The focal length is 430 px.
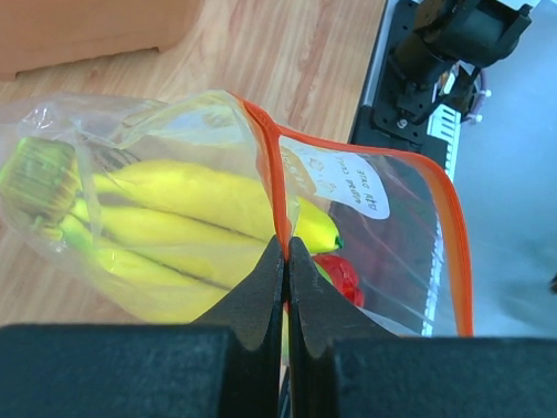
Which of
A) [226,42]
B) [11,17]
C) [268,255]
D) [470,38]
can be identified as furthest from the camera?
[226,42]

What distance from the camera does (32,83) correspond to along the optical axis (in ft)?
1.252

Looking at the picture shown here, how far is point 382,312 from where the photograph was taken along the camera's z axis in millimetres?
426

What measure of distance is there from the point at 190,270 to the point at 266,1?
359 millimetres

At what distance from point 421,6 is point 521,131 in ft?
0.762

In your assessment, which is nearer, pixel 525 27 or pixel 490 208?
pixel 525 27

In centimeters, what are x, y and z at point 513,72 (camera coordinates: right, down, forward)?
(32.5, -18.9, 57.6)

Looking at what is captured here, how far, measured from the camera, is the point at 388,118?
0.482 metres

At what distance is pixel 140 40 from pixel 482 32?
0.310 m

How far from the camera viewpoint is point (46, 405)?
3.1 centimetres

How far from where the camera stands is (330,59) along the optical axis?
0.490 meters

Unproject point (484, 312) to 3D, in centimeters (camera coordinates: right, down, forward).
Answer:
(22.4, 11.2, 46.5)

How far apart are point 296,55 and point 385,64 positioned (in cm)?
10.9

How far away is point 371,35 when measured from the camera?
1.697 ft

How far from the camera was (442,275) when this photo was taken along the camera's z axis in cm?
46.0

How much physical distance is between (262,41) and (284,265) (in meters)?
0.403

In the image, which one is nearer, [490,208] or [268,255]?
[268,255]

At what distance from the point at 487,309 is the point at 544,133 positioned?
0.266m

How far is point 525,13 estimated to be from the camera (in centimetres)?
36.7

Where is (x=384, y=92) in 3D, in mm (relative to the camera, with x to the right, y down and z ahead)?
(122, -134, 489)

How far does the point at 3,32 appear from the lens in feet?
0.986

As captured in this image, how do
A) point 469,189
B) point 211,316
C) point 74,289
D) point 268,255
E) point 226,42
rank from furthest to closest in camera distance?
point 469,189 > point 226,42 > point 74,289 > point 268,255 > point 211,316
